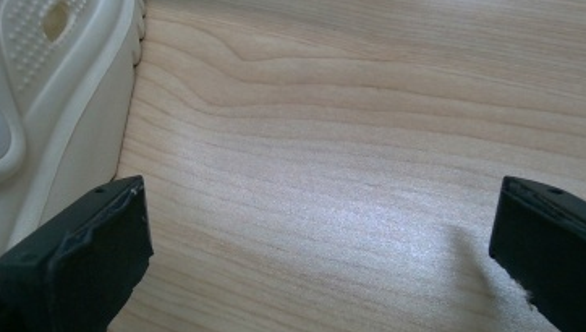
est. distance the spot at pixel column 567, row 211 to the spot at pixel column 49, row 293 (metres):
0.093
the spot at pixel column 363, row 174 distance from viewpoint (metres):
0.123
depth separation the spot at pixel column 567, row 211 to the spot at pixel column 175, row 326 (metres):
0.040
